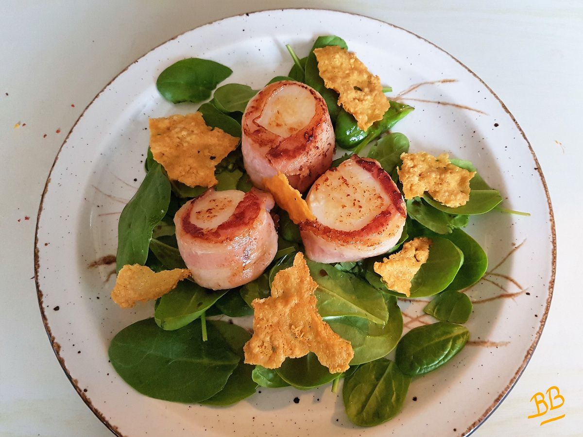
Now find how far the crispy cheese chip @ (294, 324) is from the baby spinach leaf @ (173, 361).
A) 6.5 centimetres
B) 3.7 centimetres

A

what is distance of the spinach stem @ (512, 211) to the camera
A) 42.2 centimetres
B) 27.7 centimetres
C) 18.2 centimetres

B

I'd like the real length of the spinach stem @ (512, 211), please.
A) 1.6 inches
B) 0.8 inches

B

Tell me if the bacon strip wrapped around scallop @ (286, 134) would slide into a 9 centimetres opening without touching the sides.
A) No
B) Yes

B

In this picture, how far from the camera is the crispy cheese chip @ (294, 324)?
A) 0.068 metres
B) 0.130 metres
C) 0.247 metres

C

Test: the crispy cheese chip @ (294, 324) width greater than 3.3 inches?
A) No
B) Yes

A

